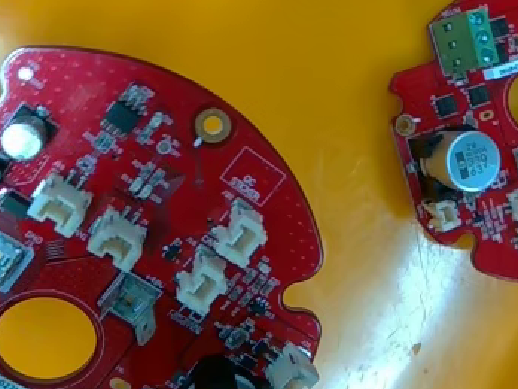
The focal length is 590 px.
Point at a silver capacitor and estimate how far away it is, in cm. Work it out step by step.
Location: (469, 160)
Edge pixels: (438, 143), (496, 178)
Span in pixels = √((496 - 438)² + (178 - 143)²) = 68 px
Real span ≈ 1.7 cm
Distance = focal length · real span / span in pixels = 590 · 1.7 / 68 = 14.8 cm
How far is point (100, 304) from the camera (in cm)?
11.9
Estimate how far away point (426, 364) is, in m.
0.189
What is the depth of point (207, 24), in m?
0.156
